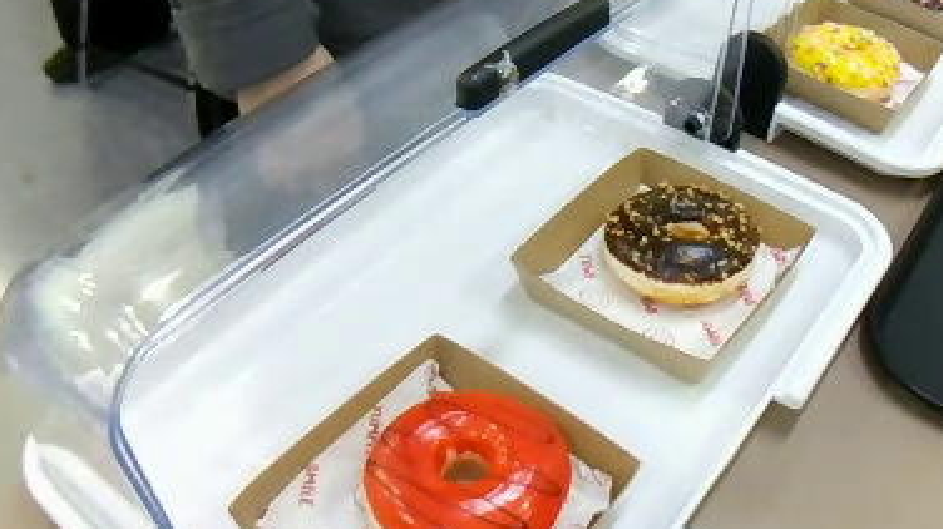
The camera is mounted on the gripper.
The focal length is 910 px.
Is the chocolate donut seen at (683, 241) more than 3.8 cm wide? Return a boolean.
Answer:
True
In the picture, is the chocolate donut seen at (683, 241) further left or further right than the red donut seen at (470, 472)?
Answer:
right
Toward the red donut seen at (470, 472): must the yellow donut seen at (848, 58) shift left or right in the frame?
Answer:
left
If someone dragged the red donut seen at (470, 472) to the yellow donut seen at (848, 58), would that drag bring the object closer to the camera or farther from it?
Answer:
farther
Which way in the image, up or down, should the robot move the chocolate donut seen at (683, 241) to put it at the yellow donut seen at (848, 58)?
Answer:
up
